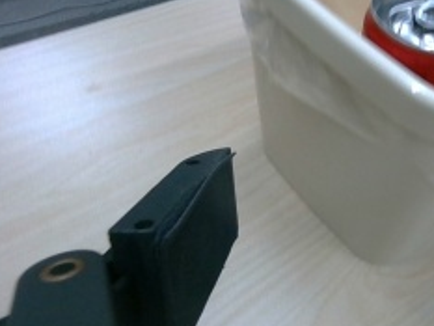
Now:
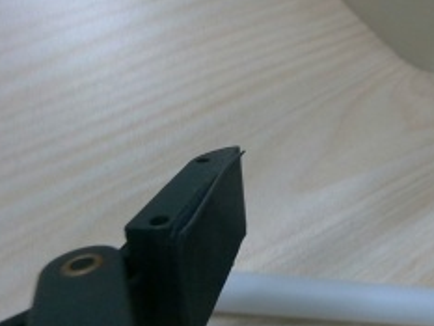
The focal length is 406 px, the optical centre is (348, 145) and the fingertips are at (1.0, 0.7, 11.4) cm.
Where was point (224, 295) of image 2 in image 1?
out of view
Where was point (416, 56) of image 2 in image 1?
[367, 251]
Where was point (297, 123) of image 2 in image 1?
out of view
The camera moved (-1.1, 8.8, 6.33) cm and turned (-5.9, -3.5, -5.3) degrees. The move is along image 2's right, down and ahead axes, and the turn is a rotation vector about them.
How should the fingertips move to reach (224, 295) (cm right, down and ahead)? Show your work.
Match in image 1: out of view, so can't triangulate
Depth ~ 12.7 cm
Right of the camera = (x - centre x) * depth / focal length = (224 - 348) * 12.7 / 406 = -3.9 cm
Down from the camera = (y - centre y) * depth / focal length = (295 - 145) * 12.7 / 406 = 4.7 cm
From the fingertips = (right, down, depth) - fingertips = (-3.9, 4.7, 12.7) - (1.0, 0.7, 11.4) = (-4.9, 4.0, 1.3) cm
Would closing now pinch that exact spot? no
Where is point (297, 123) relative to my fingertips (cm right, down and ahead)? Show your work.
Match in image 1: out of view, so can't triangulate
Depth ~ 17.1 cm
Right of the camera = (x - centre x) * depth / focal length = (297 - 348) * 17.1 / 406 = -2.1 cm
Down from the camera = (y - centre y) * depth / focal length = (123 - 145) * 17.1 / 406 = -0.9 cm
From the fingertips = (right, down, depth) - fingertips = (-2.1, -0.9, 17.1) - (1.0, 0.7, 11.4) = (-3.1, -1.6, 5.7) cm
Would closing now pinch that exact spot? no
